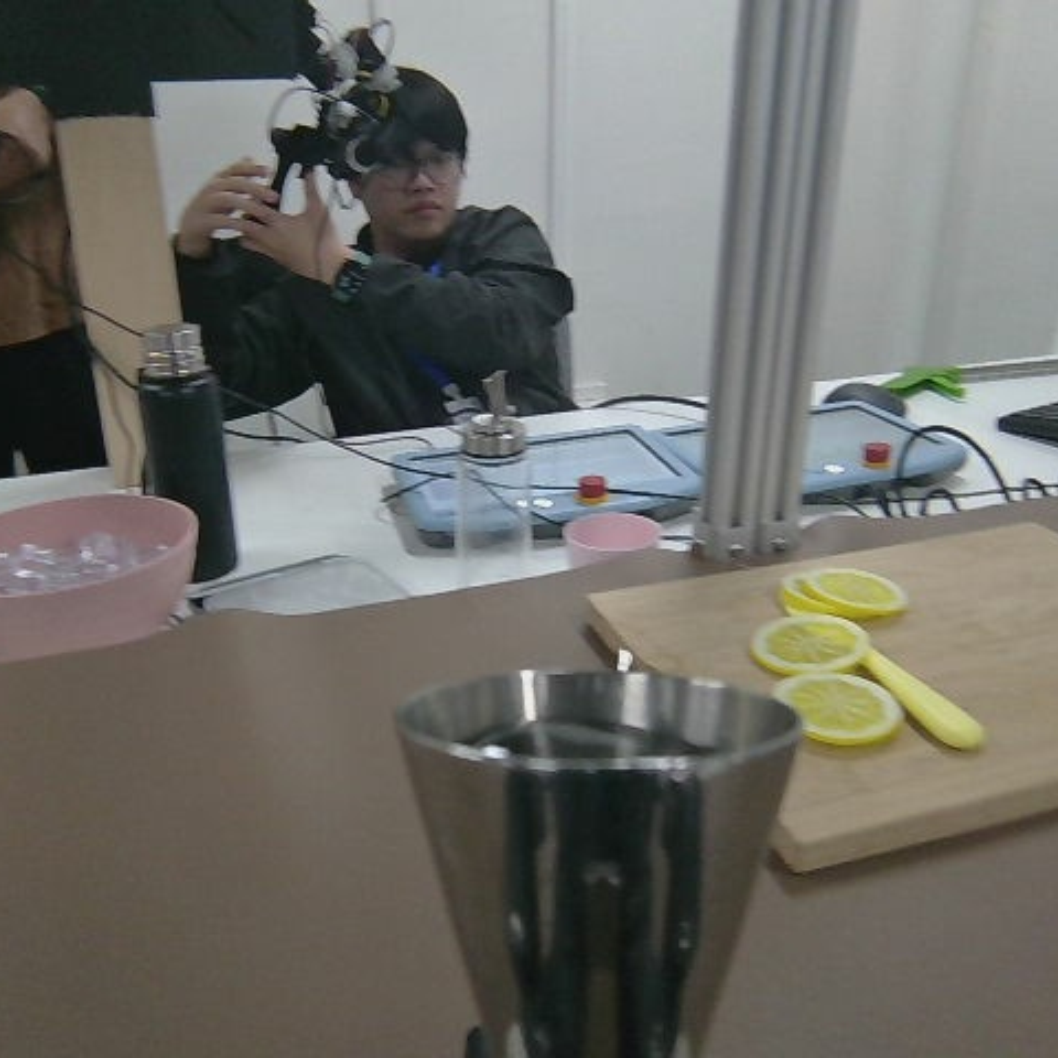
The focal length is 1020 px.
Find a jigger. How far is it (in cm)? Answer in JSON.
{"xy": [598, 805], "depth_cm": 13.9}
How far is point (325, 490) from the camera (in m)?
1.171
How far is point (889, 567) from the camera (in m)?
0.642
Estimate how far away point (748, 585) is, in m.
0.625
